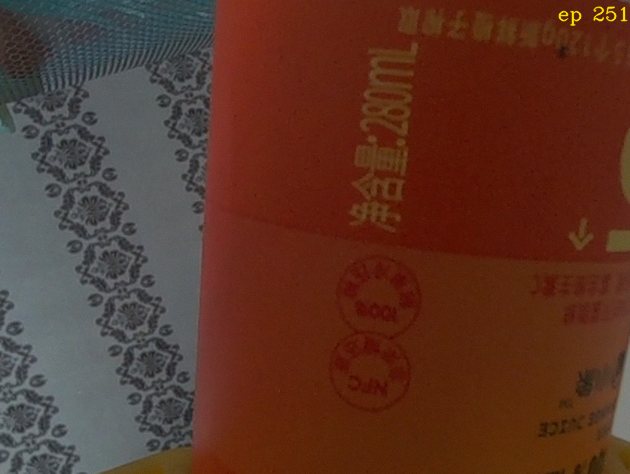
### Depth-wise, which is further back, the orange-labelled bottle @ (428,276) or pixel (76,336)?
pixel (76,336)

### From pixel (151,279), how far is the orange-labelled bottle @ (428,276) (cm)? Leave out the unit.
62.8

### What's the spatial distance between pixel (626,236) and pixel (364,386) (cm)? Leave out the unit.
3.4

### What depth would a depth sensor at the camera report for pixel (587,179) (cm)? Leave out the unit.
5.8

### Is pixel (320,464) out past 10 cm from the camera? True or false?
False

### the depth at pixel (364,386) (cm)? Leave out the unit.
6.1

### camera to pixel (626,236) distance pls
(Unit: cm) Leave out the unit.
6.3

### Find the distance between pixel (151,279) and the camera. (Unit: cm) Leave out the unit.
65.5

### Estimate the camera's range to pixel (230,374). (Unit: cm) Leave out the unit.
7.0

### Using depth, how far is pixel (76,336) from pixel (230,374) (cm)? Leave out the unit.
61.5

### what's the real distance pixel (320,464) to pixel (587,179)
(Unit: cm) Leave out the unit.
4.1

